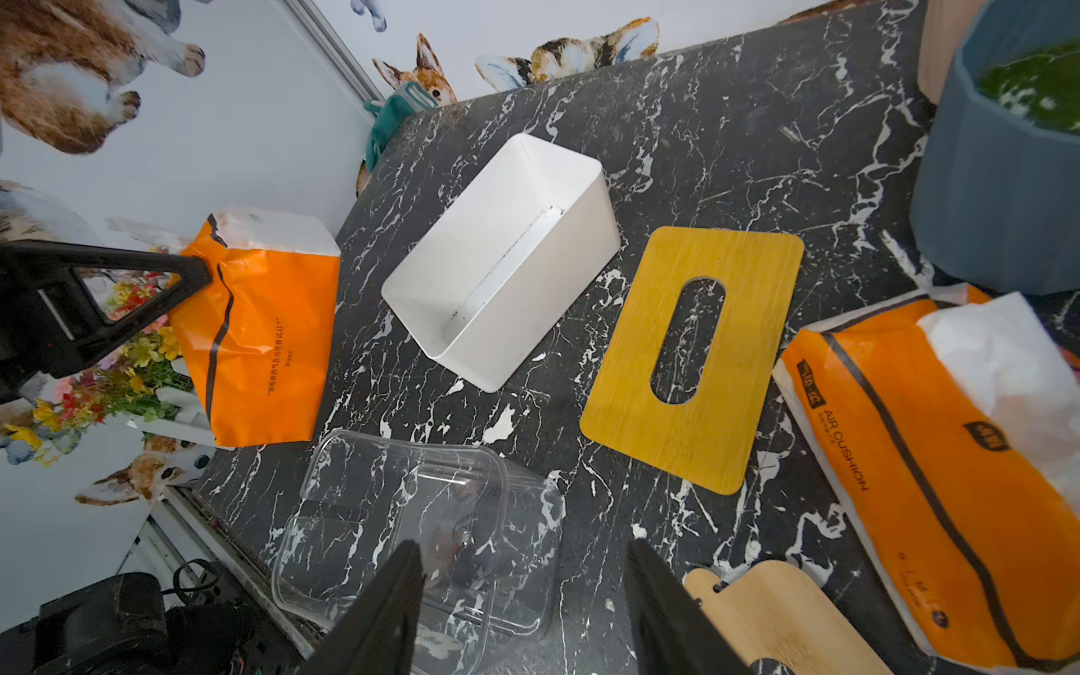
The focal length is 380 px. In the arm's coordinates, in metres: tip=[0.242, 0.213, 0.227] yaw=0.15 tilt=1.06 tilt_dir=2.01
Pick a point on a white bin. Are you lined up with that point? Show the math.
White bin: at (534, 268)
Spot straight below the gripper: (663, 572)
Error right in the picture ~ -0.060 m
Error up in the picture ~ 0.211 m
Picture right, in the arm's axes = (cos(yaw), sin(yaw)) = (cos(0.15), sin(0.15)) = (0.989, 0.149)
Picture up, in the arm's axes = (-sin(yaw), cos(yaw)) = (-0.149, 0.989)
Move = error right * picture right + error up * picture up = -0.060 * (0.989, 0.149) + 0.211 * (-0.149, 0.989) = (-0.091, 0.200) m
Goal = tip + move = (0.242, 0.213) + (-0.091, 0.200) = (0.151, 0.413) m
Distance to move = sqrt((-0.091)**2 + 0.200**2) = 0.220 m
Lined up (within 0.02 m)? 0.220 >= 0.02, so no
